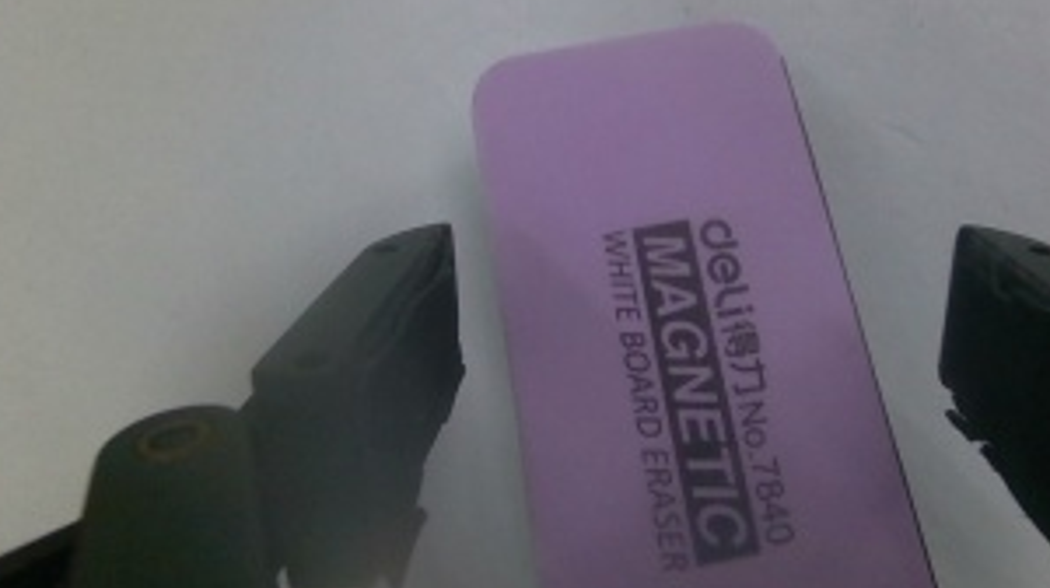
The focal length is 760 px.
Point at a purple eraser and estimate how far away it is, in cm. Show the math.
Pixel: (722, 516)
Edges: (517, 380), (860, 329)
Size in pixels = √((860 − 517)² + (380 − 329)²) = 347 px
Actual size ≈ 4.0 cm
Depth = focal length × actual size ÷ size in pixels = 760 × 4.0 ÷ 347 = 8.8 cm
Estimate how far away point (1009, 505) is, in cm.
13.1
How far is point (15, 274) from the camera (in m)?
0.14
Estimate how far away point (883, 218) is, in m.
0.15
